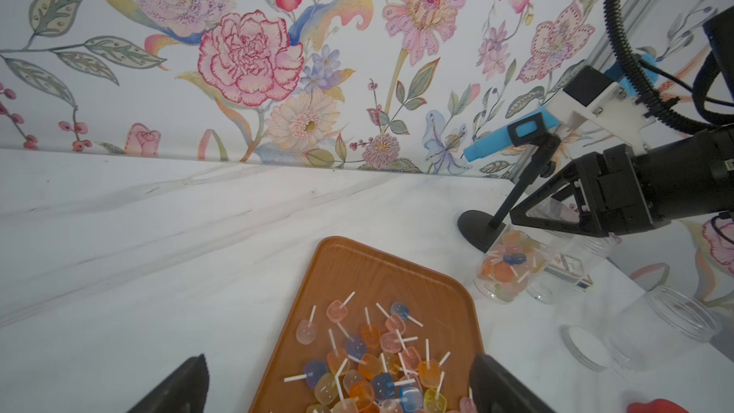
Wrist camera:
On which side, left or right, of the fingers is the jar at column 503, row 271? right
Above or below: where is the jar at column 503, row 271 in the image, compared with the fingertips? above
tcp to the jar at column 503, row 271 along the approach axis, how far 0.213 meters
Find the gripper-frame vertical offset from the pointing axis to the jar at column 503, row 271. down by 0.122 meters
